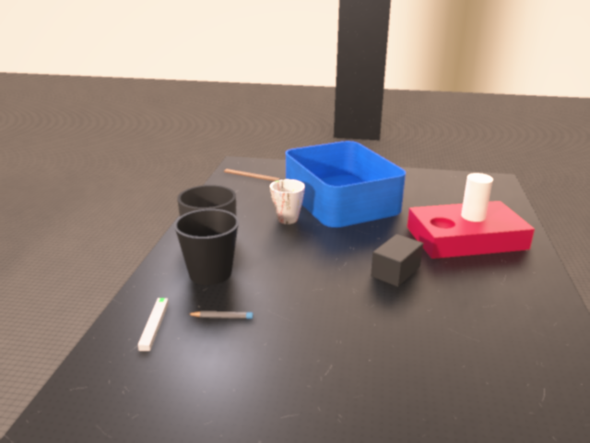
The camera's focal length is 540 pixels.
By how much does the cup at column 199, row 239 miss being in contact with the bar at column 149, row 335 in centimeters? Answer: 5.7
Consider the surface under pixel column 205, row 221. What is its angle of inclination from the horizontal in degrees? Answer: 80
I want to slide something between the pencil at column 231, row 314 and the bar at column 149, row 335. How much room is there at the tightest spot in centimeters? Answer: 3.2
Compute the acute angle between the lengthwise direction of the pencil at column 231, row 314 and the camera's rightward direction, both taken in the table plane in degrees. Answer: 2
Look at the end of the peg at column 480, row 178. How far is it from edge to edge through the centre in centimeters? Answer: 3.9
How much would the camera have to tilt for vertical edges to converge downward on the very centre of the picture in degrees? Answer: 63
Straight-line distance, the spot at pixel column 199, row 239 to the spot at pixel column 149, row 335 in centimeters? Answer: 14.4
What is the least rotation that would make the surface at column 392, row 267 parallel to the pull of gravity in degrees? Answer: 0
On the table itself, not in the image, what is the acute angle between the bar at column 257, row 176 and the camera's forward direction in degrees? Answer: 66
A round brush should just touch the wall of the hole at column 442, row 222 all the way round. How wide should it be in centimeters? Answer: 4.1
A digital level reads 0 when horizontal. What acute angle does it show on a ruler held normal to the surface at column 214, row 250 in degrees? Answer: 9
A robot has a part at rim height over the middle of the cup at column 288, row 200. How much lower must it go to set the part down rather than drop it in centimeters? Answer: 5.7
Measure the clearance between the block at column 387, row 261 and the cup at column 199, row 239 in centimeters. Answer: 20.0
